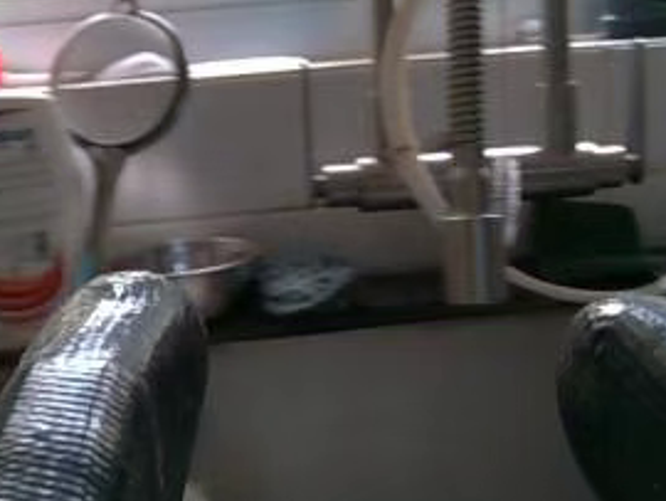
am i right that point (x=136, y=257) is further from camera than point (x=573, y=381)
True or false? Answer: true
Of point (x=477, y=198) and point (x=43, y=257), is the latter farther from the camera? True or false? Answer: true
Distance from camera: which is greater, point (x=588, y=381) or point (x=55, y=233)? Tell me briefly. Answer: Probably point (x=55, y=233).
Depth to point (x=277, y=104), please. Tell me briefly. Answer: Roughly 0.567 m from the viewpoint.
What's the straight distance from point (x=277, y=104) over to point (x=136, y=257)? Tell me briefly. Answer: Just about 0.119 m.
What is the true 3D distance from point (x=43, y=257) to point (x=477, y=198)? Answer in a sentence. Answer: They're about 0.259 m apart.
